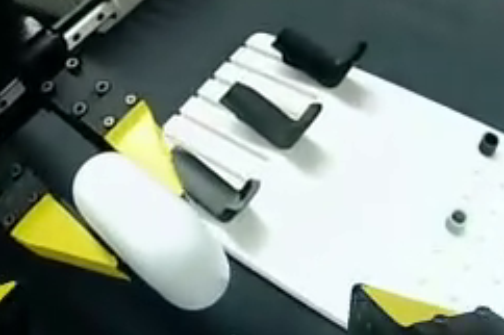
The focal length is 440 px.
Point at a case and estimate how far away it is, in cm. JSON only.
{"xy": [150, 229], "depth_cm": 11.3}
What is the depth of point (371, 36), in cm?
32.9
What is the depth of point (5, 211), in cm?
15.1
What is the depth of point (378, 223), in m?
0.228
